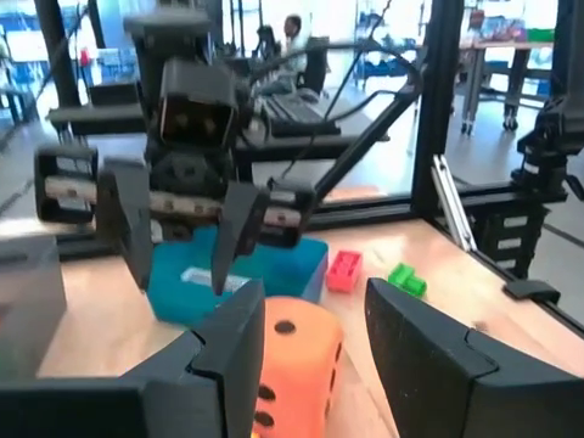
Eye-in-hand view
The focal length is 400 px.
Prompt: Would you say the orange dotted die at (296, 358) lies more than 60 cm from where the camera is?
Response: no

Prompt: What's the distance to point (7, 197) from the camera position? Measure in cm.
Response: 311.2

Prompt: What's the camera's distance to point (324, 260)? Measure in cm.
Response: 43.6

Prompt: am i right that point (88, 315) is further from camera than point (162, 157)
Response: yes

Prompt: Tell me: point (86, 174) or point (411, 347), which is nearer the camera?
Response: point (411, 347)

